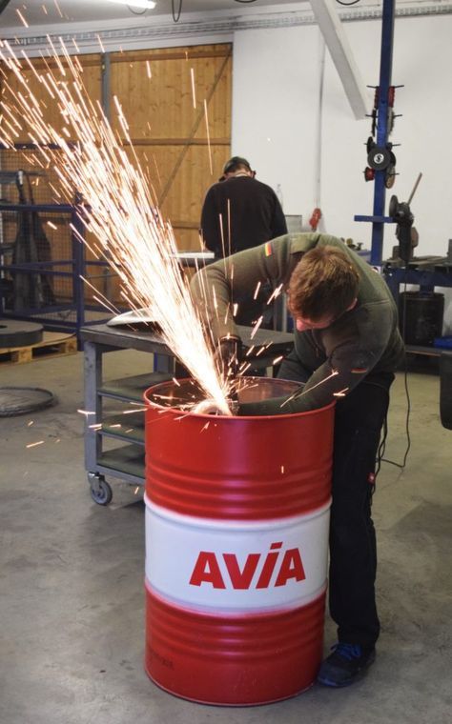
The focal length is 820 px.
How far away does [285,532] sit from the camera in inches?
84.0

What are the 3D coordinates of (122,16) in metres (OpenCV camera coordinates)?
(-1.18, -3.93, 9.32)

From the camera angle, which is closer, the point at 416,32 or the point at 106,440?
the point at 106,440

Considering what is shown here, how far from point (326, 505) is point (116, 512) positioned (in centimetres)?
161

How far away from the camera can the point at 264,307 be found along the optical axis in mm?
4824

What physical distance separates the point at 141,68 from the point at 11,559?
7654 millimetres

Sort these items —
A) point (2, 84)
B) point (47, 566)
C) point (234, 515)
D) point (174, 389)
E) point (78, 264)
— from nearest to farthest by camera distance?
point (234, 515) < point (174, 389) < point (47, 566) < point (78, 264) < point (2, 84)

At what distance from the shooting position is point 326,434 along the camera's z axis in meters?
2.20

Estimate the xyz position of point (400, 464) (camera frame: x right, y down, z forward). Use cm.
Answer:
(94, 55, 441)

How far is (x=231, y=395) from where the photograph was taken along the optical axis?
7.92 ft

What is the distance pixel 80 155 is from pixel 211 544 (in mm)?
6556

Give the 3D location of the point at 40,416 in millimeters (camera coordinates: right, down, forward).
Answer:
(-1176, 348, 5199)

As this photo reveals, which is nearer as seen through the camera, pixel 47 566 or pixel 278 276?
pixel 278 276

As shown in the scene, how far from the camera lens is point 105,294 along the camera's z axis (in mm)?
9906

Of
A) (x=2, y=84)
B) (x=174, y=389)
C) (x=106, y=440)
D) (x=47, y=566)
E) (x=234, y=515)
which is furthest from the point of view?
(x=2, y=84)

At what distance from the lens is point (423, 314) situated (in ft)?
22.4

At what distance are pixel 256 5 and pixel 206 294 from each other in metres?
6.99

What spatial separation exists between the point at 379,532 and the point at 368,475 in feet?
4.01

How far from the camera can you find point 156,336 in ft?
11.2

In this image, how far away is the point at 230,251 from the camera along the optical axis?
550cm

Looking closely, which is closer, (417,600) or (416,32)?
(417,600)

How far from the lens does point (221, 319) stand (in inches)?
93.4

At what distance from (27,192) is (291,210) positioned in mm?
2738
